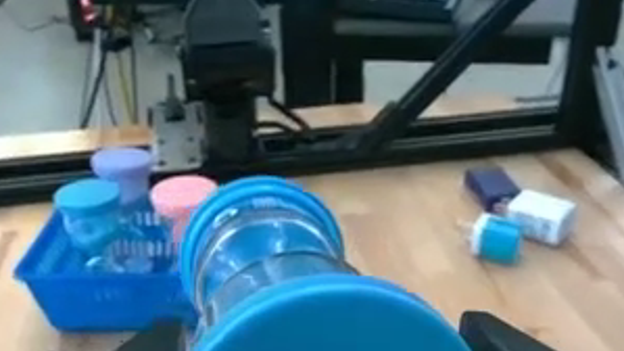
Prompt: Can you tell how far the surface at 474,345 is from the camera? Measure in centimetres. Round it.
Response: 10

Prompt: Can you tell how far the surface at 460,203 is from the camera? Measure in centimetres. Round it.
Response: 63

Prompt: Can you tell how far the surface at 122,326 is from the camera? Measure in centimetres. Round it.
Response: 47

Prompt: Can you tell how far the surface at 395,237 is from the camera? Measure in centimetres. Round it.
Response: 58

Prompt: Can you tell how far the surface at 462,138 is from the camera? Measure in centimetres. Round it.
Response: 72

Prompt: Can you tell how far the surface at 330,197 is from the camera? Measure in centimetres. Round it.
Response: 64

